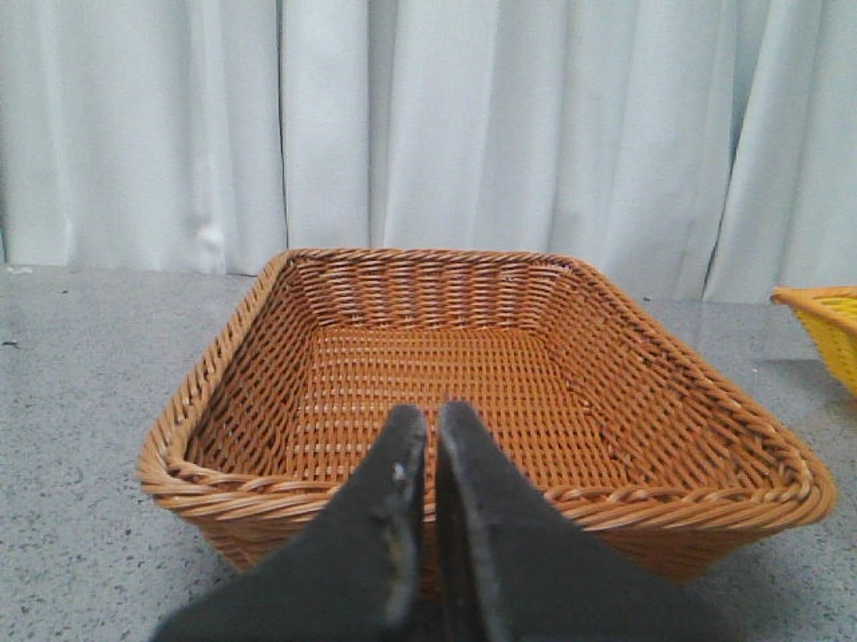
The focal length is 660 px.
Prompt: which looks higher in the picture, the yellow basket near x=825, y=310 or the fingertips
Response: the yellow basket near x=825, y=310

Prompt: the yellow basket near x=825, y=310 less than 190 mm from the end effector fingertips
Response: no

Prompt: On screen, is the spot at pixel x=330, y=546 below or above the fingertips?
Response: below

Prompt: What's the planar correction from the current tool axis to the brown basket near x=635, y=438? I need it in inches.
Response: 4.3 right; 4.6 down

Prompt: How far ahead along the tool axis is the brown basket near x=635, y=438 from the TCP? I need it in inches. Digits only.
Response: 7.6

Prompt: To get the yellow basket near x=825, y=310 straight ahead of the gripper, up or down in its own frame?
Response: down

